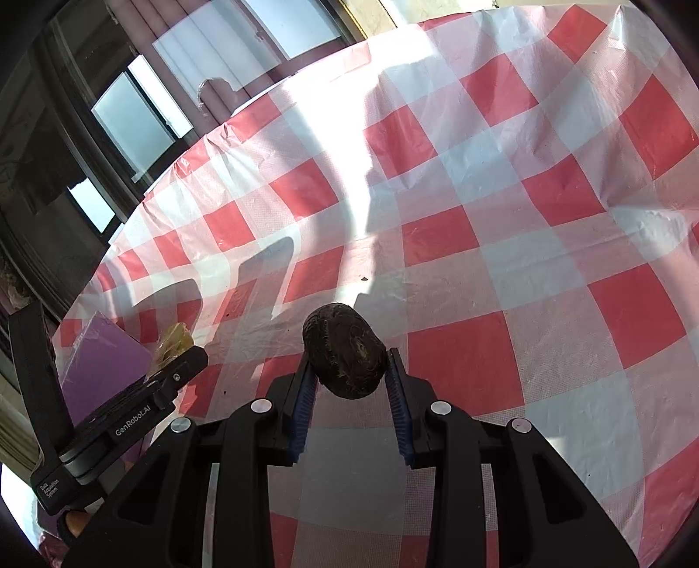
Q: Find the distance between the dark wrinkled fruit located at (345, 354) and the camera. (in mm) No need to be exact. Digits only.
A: 97
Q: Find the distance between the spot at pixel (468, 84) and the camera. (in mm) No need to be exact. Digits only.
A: 166
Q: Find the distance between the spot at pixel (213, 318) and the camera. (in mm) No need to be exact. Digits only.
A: 291
